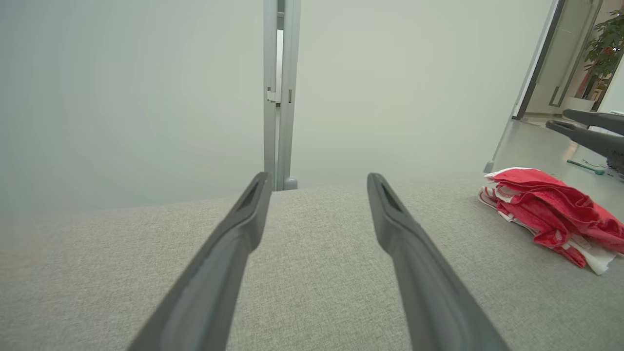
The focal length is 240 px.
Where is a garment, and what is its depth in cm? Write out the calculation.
Location: (573, 225)
Edge pixels: (538, 243), (569, 187)
Span in the image = √((569 - 538)² + (243 - 187)²) = 64 px
Real span ≈ 8.7 cm
Distance = focal length · real span / span in the image = 240 · 8.7 / 64 = 32.6 cm
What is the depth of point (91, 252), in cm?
25.1
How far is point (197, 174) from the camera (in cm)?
64.2
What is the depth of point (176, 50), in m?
0.517
